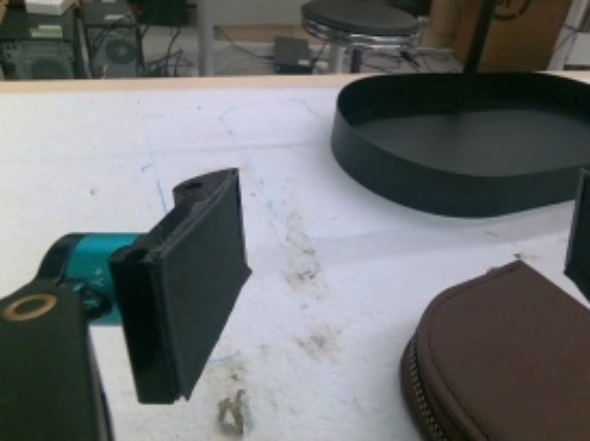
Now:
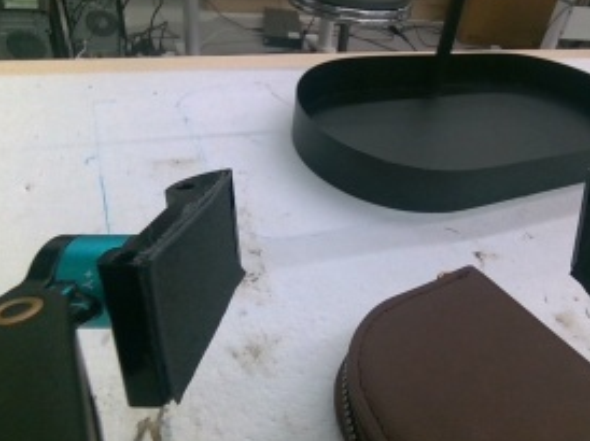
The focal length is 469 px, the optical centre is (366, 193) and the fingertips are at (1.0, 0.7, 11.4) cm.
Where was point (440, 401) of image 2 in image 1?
[508, 378]
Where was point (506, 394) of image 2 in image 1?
[568, 374]
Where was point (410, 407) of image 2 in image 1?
[481, 383]
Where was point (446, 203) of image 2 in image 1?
[484, 209]
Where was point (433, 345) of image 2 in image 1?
[495, 329]
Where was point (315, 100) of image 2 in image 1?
[355, 113]
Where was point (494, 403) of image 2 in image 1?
[557, 381]
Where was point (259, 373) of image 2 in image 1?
[326, 360]
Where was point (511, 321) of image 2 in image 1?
[564, 309]
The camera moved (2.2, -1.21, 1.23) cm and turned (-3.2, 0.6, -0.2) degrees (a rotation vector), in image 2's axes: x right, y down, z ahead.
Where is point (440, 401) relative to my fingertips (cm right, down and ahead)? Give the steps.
Match in image 1: (508, 378)
Lens distortion: small
With the camera's turn undone = (508, 378) rotated by (3.2, -0.6, 0.2) degrees = (499, 348)
Disparity in x = 499 - 440 = 59 px
Pixels from centre = 499 - 366 = 133 px
Depth = (focal length * move right - pixels from centre * move ahead) / disparity = (469 * 2.2 - 133 * 1.23) / 59 = (1031.8 - 163.59) / 59 = 868.21 / 59 = 14.7 cm
Right of the camera = (x - centre x) * depth / focal length = (440 - 366) * 14.7 / 469 = 2.3 cm
Down from the camera = (y - centre y) * depth / focal length = (401 - 193) * 14.7 / 469 = 6.5 cm
From the fingertips = (right, down, depth) - fingertips = (2.3, 6.5, 14.7) - (1.0, 0.7, 11.4) = (1.3, 5.8, 3.3) cm
Would closing now pinch that exact spot? no
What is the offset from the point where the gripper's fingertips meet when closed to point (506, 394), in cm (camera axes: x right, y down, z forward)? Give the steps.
Match in image 1: (568, 374)
Lens distortion: small
With the camera's turn undone = (568, 374) rotated by (3.2, -0.6, 0.2) degrees = (558, 344)
Disparity in x = 558 - 506 = 52 px
Pixels from centre = 558 - 366 = 192 px
Depth = (focal length * move right - pixels from centre * move ahead) / disparity = (469 * 2.2 - 192 * 1.23) / 52 = (1031.8 - 236.16) / 52 = 795.64 / 52 = 15.3 cm
Right of the camera = (x - centre x) * depth / focal length = (506 - 366) * 15.3 / 469 = 4.6 cm
Down from the camera = (y - centre y) * depth / focal length = (394 - 193) * 15.3 / 469 = 6.6 cm
From the fingertips = (right, down, depth) - fingertips = (4.6, 6.6, 15.3) - (1.0, 0.7, 11.4) = (3.6, 5.9, 3.9) cm
Would closing now pinch that exact spot? no
